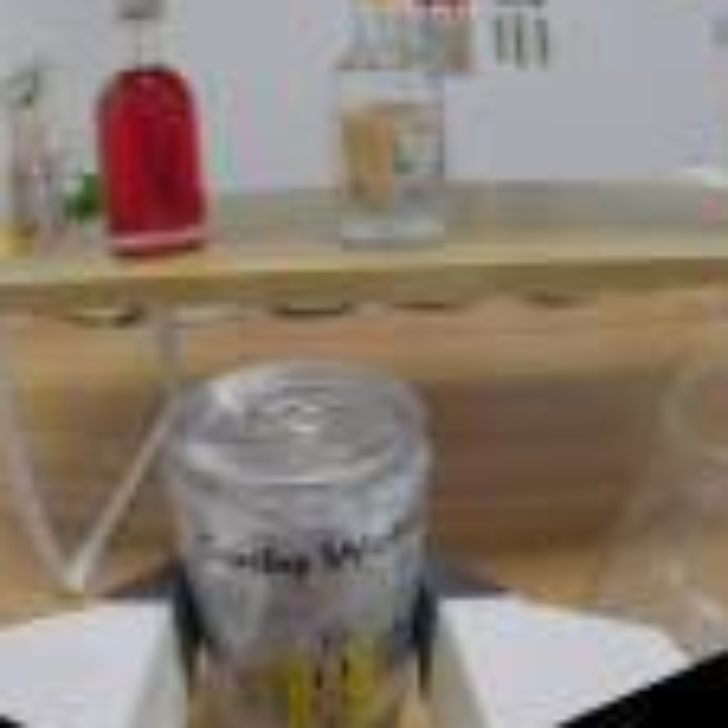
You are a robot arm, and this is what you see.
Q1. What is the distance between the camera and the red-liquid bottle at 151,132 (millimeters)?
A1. From the viewpoint of this photo, the red-liquid bottle at 151,132 is 167 mm away.

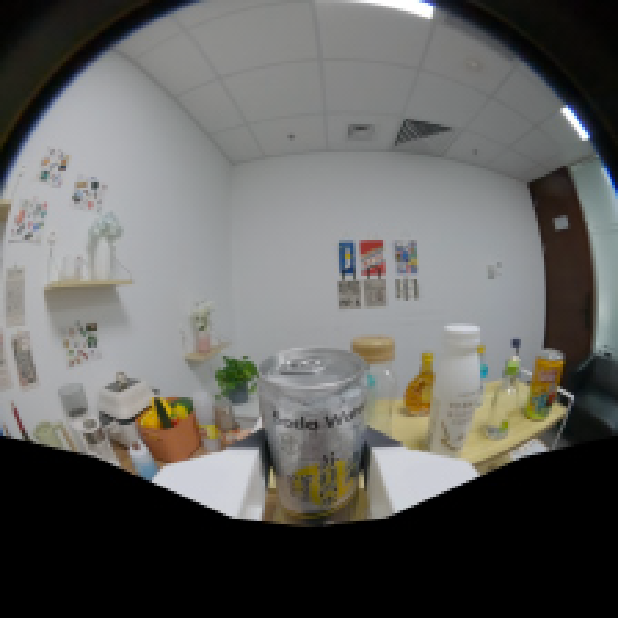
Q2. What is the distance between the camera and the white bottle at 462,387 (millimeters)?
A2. From the viewpoint of this photo, the white bottle at 462,387 is 184 mm away.

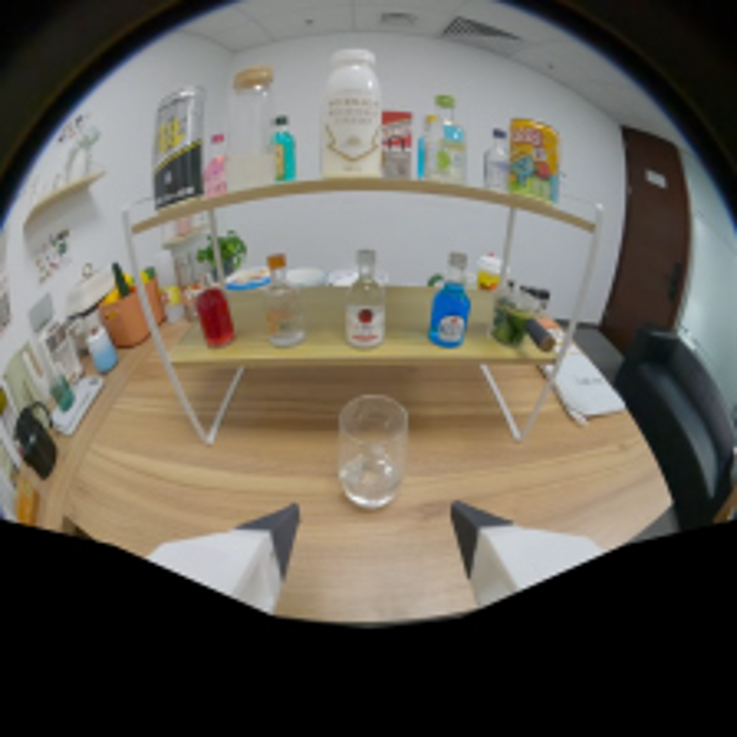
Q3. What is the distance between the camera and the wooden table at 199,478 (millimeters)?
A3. From the viewpoint of this photo, the wooden table at 199,478 is 332 mm away.

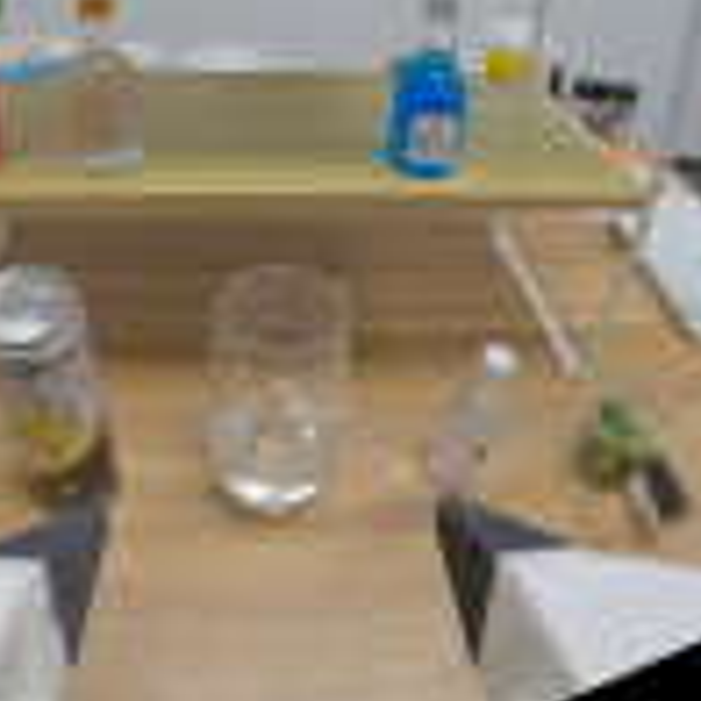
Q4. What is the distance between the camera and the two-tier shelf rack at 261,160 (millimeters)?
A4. From the viewpoint of this photo, the two-tier shelf rack at 261,160 is 334 mm away.

